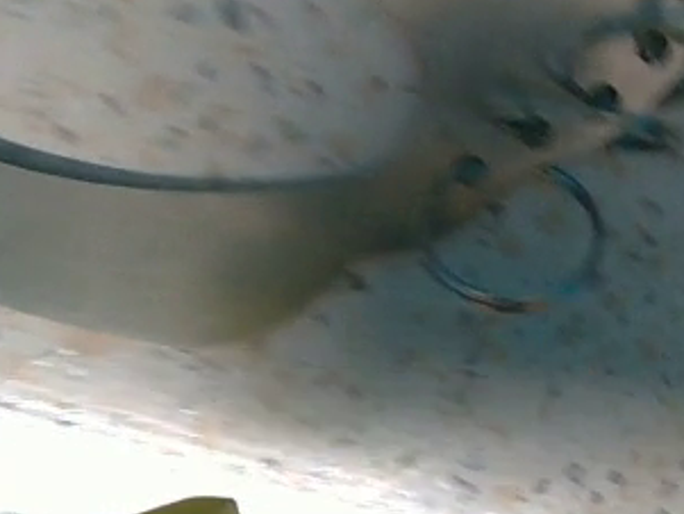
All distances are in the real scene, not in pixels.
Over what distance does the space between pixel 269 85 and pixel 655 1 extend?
0.169 feet

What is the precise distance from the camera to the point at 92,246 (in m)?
0.126

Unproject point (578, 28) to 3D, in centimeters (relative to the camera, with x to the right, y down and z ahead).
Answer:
(3.1, -3.0, 11.2)

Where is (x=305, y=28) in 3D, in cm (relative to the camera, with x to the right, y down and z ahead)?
(-0.5, -3.0, 11.6)

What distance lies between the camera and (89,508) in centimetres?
13.4

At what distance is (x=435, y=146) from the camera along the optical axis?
11.7 centimetres

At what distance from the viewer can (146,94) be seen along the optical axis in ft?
0.396

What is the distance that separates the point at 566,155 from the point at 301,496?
6.1cm

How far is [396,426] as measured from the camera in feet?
0.412

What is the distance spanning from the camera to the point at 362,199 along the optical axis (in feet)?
0.393

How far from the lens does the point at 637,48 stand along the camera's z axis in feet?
0.364

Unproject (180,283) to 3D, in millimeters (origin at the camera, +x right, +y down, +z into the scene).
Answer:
(-22, 3, 125)

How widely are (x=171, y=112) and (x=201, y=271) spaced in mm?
22

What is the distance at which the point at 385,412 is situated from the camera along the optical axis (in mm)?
125

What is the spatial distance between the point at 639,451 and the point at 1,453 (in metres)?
0.090

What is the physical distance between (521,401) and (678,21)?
5.5 centimetres

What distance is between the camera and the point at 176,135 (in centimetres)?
12.1

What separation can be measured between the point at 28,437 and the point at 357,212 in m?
0.057
